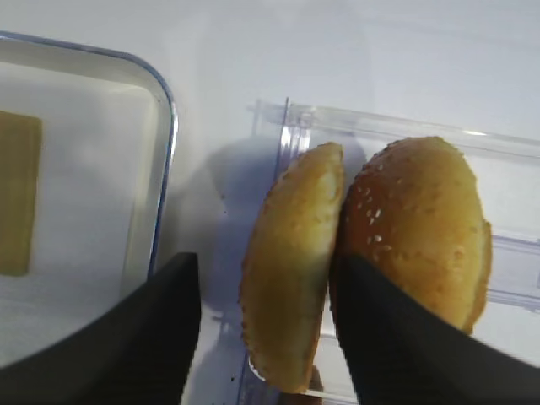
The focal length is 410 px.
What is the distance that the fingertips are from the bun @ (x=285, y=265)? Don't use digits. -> Six millimetres
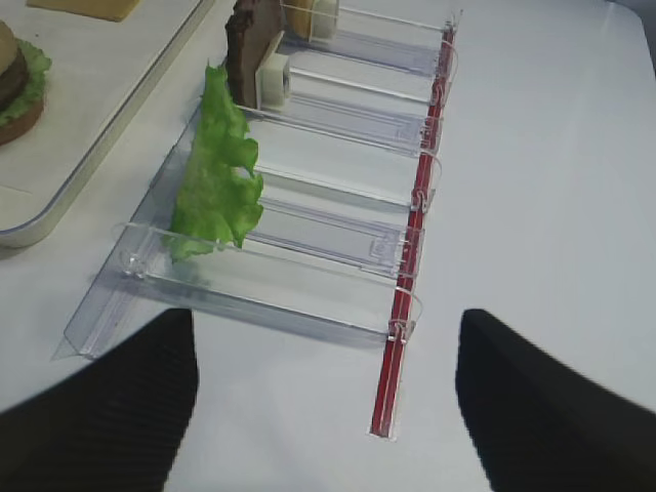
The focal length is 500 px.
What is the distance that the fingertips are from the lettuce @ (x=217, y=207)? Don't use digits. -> One hundred seventy-six millimetres
